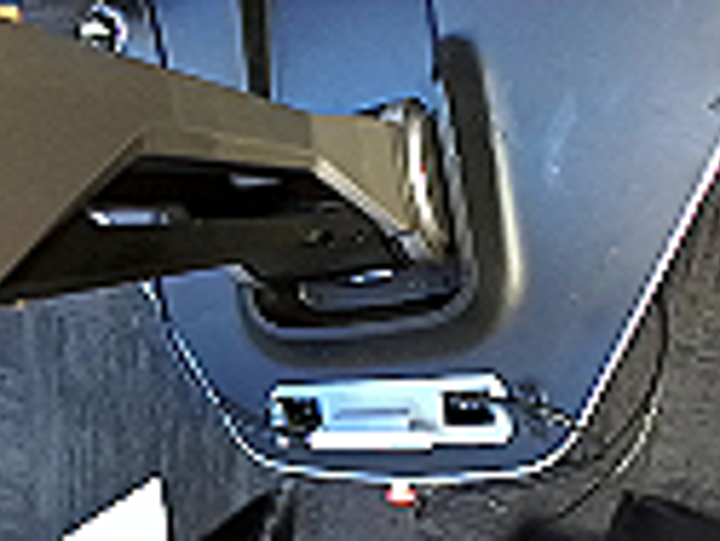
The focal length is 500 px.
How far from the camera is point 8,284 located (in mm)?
138

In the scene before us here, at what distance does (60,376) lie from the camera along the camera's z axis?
1162 millimetres

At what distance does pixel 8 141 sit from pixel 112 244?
0.044 meters

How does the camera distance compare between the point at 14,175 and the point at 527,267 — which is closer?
the point at 14,175

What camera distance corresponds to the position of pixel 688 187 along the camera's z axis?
34.8 centimetres

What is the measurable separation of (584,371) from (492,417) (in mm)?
82

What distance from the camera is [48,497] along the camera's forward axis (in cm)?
121.0

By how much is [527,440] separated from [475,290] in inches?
5.05

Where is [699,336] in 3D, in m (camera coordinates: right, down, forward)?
(0.423, 0.082, 0.612)

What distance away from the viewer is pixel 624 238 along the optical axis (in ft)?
1.200

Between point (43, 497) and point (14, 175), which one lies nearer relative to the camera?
point (14, 175)

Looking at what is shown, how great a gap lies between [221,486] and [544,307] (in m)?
0.835

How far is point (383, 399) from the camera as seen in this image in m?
0.447

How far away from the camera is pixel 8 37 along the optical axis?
0.135m

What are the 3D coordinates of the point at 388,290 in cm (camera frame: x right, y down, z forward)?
(2.7, 1.9, 47.2)

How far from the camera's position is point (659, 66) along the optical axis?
1.163 feet

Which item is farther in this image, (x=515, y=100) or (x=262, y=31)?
(x=262, y=31)

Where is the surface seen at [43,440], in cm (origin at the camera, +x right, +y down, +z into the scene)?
(-75.1, 40.4, 120.3)

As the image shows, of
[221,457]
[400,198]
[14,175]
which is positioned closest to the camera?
[14,175]

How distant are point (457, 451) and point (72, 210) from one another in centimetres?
36.3

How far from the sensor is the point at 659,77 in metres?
0.355

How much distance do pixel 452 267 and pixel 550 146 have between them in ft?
0.419

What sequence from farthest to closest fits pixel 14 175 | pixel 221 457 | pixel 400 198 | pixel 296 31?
pixel 221 457, pixel 296 31, pixel 400 198, pixel 14 175
